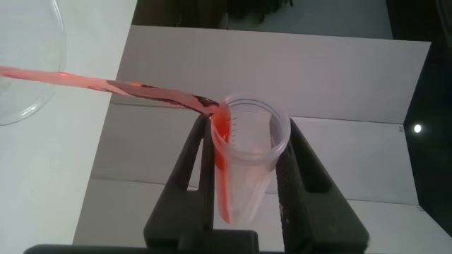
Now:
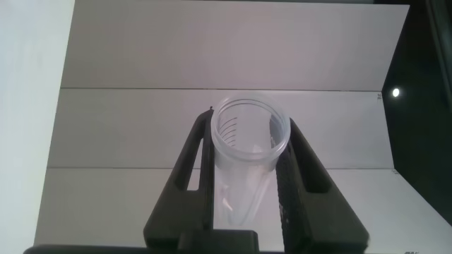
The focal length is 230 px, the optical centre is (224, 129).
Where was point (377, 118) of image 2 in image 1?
[398, 151]
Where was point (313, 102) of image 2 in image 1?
[332, 131]
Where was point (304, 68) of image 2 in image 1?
[323, 97]
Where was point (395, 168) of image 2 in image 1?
[419, 204]
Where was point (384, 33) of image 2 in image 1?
[405, 67]
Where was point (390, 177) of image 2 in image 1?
[414, 213]
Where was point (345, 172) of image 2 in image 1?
[364, 203]
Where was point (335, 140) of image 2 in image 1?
[354, 170]
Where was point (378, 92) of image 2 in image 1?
[400, 124]
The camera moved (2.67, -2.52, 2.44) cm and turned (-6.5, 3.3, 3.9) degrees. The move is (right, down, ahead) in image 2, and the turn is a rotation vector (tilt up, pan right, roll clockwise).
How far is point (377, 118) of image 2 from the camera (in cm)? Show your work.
Same point in image 1: (398, 151)
Lens distortion: small
Without the rotation = (398, 151) rotated by (6.5, -3.3, -3.9) degrees = (378, 114)
Disparity in y = 114 - 118 = -4 px, too small to triangulate
Depth by eye ≈ 125.4 cm
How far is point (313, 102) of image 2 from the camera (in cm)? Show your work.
Same point in image 1: (332, 131)
Lens distortion: small
Without the rotation = (332, 131) rotated by (6.5, -3.3, -3.9) degrees = (316, 98)
Disparity in y = 98 - 102 = -4 px, too small to triangulate
Depth by eye ≈ 125.0 cm
